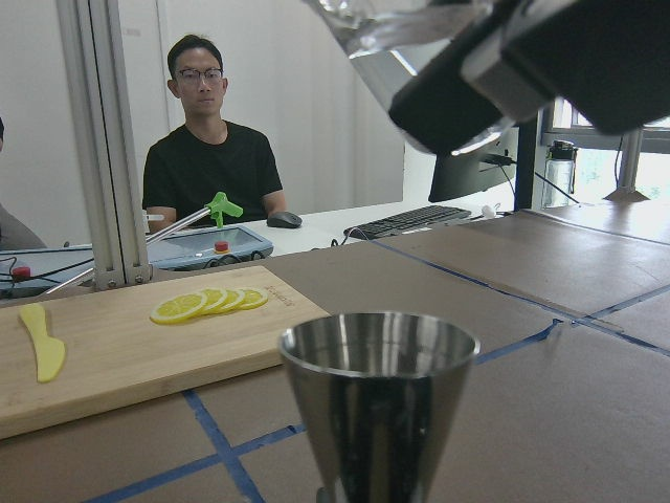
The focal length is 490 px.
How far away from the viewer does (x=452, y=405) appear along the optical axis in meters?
0.113

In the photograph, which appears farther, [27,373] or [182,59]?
[182,59]

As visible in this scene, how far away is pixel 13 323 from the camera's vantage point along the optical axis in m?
0.486

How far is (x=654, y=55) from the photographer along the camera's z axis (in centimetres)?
7.8

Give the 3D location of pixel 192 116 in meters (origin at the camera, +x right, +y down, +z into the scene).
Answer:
(-0.493, -0.473, 1.674)

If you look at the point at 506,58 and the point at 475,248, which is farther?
the point at 475,248

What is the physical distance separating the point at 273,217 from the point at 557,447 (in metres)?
1.152

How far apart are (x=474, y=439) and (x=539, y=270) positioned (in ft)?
1.364

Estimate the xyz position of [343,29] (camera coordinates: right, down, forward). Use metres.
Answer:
(0.002, -0.058, 0.125)

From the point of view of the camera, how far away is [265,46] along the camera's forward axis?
2643 mm

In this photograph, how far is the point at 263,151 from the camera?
1790 mm

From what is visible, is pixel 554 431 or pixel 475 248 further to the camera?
pixel 475 248

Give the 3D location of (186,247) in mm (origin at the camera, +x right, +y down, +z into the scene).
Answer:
(-331, -15, 1085)

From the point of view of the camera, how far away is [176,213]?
1.671 m

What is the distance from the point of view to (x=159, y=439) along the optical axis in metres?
0.341

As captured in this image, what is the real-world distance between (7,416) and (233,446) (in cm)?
16.1

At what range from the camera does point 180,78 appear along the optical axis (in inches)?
63.48

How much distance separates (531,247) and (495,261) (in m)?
0.108

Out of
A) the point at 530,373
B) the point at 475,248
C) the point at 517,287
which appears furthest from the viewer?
the point at 475,248

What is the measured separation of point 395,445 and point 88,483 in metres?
0.273

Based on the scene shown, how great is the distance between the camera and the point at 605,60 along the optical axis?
80 mm

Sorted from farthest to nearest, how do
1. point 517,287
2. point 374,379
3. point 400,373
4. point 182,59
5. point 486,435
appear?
point 182,59
point 517,287
point 486,435
point 400,373
point 374,379
